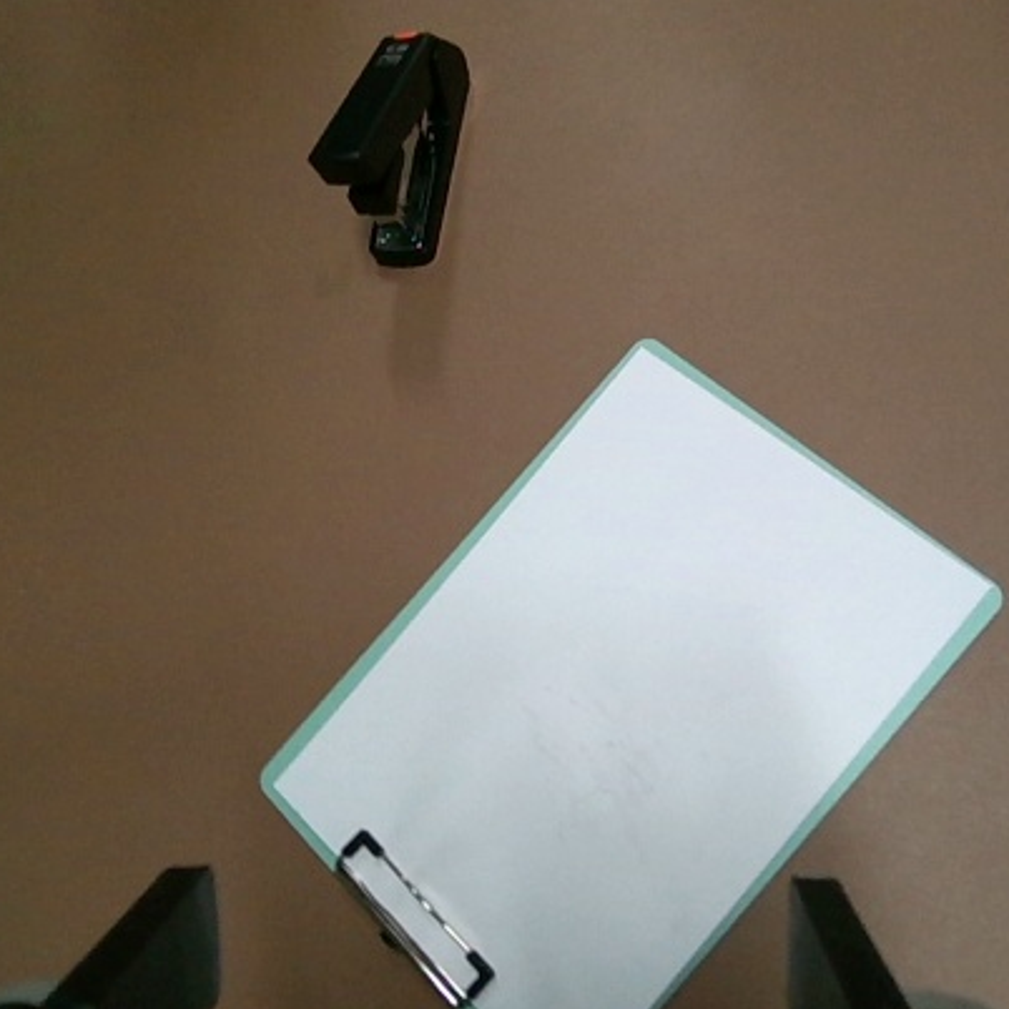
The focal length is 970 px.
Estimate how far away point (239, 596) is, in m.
0.535
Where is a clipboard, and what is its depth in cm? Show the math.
Position in the image: (601, 729)
Opposite edges: (407, 952), (826, 465)
Span in pixels = sqrt((826 - 407)^2 + (952 - 465)^2) = 642 px
True span: about 30.4 cm
Distance = focal length * true span / span in pixels = 970 * 30.4 / 642 = 45.9 cm
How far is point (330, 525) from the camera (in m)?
0.532
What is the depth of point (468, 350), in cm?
54.0
